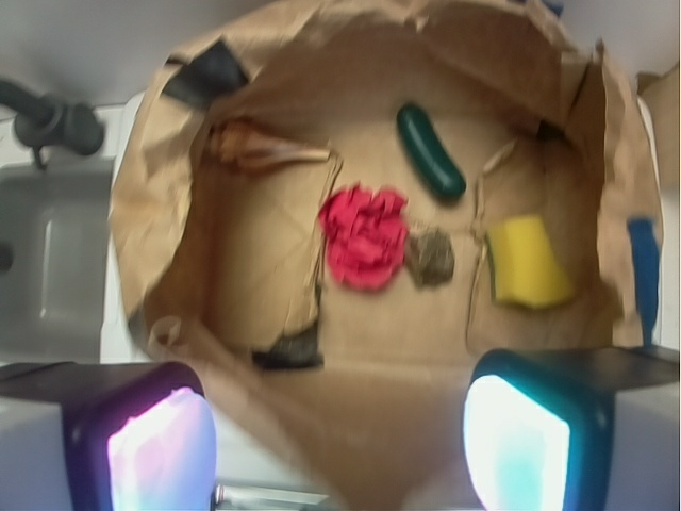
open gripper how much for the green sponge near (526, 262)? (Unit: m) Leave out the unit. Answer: 0.037
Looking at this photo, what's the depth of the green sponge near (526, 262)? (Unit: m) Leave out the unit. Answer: 0.207
